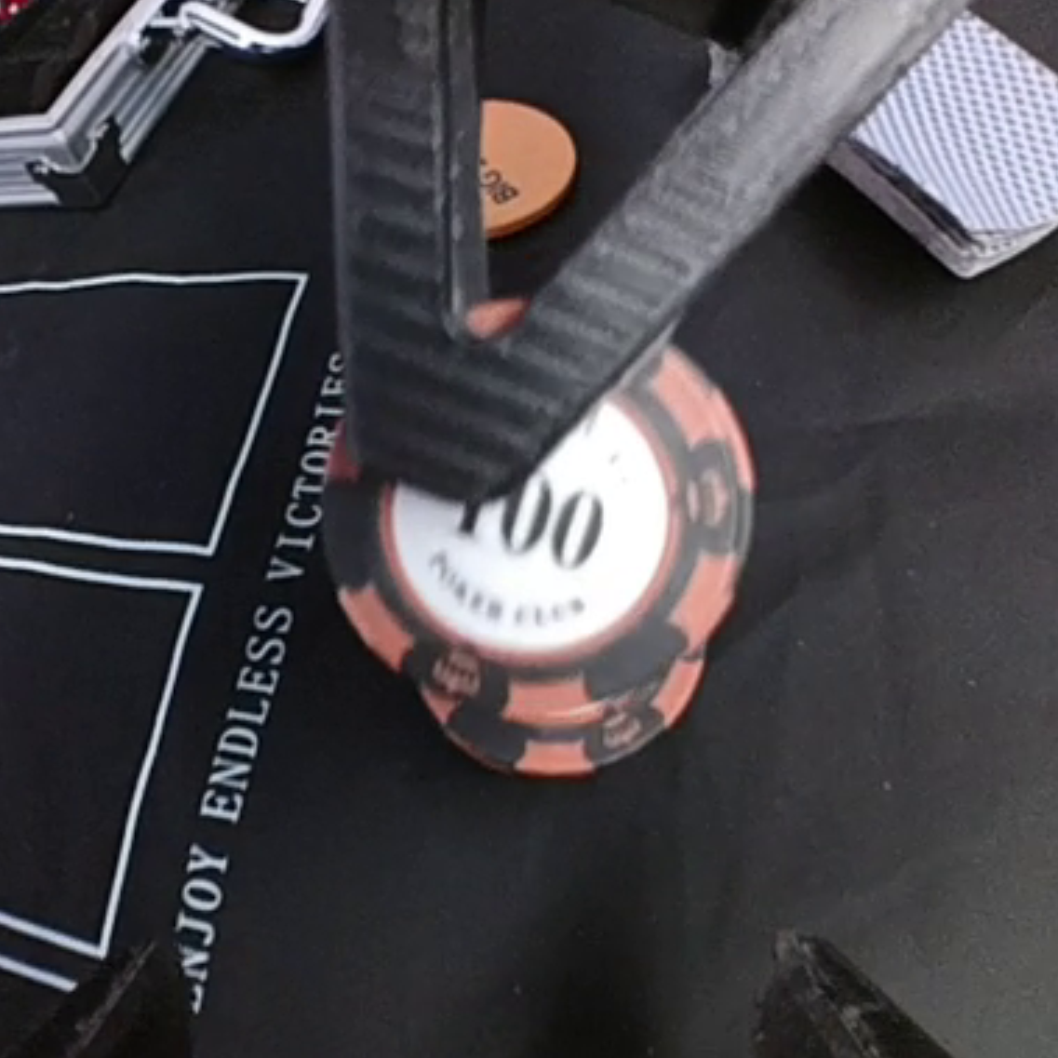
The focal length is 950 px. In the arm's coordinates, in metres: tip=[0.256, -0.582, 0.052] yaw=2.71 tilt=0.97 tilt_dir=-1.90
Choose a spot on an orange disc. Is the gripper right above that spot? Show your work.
Orange disc: at (526, 146)
Where the gripper would land: (518, 994)
Offset right in the picture ≈ 0.007 m
Offset up in the picture ≈ 0.177 m
Picture right, in the arm's axes = (cos(yaw), sin(yaw)) = (cos(2.71), sin(2.71)) = (-0.908, 0.418)
Picture up, in the arm's axes = (-sin(yaw), cos(yaw)) = (-0.418, -0.908)
Move = offset right * picture right + offset up * picture up = 0.007 * (-0.908, 0.418) + 0.177 * (-0.418, -0.908) = (-0.080, -0.158) m
New position = tip + move = (0.256, -0.582) + (-0.080, -0.158) = (0.176, -0.740) m
Length of the move = sqrt((-0.080)^2 + (-0.158)^2) = 0.177 m
Lined up (within 0.02 m)? 0.177 >= 0.02, so no
